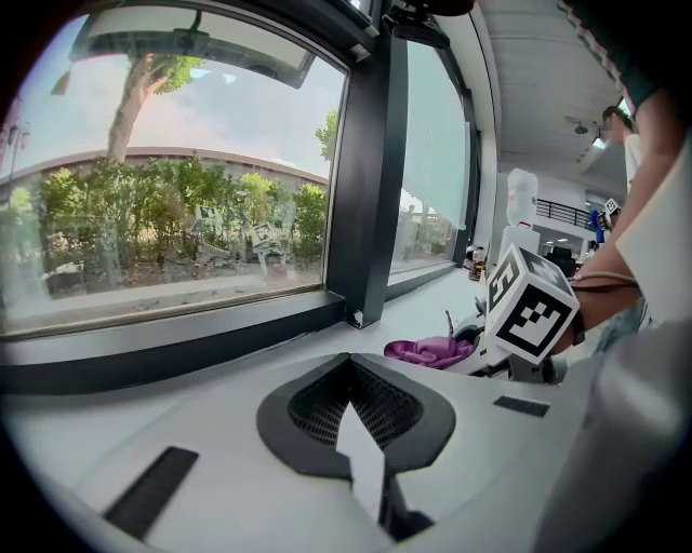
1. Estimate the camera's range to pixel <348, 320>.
32.9 cm
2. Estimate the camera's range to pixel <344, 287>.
32.9 cm
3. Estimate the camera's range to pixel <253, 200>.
24.0 cm
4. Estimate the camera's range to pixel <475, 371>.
13.1 cm
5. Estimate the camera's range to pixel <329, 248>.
35.0 cm
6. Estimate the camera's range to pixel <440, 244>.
106.1 cm
